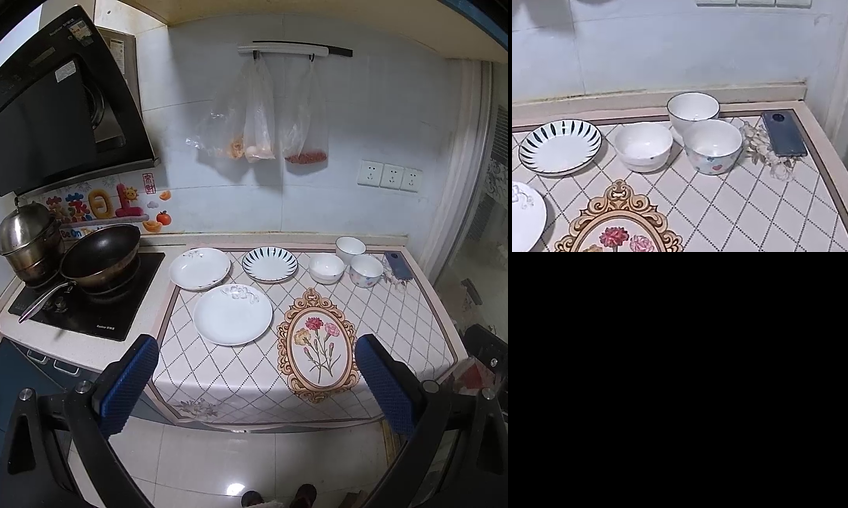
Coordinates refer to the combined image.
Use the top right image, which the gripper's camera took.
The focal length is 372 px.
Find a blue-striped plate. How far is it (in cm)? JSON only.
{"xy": [562, 146], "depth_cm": 80.1}
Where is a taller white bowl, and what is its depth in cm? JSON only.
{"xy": [693, 108], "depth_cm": 77.4}
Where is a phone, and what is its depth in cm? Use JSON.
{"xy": [783, 126], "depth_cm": 78.6}
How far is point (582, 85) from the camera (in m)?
0.853
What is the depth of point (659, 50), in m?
0.795
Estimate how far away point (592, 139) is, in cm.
81.0
